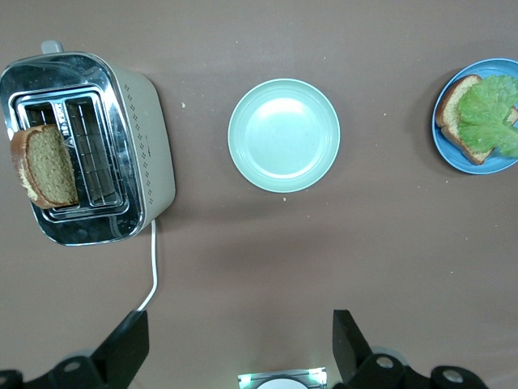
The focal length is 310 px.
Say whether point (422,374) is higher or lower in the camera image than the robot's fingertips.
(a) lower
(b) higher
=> a
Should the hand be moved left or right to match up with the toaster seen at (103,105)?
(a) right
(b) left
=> b
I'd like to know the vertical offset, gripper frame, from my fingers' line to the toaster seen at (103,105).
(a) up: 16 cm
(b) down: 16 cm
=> a
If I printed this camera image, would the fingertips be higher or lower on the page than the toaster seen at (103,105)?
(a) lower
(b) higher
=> a
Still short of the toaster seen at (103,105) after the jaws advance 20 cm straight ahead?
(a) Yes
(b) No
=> a
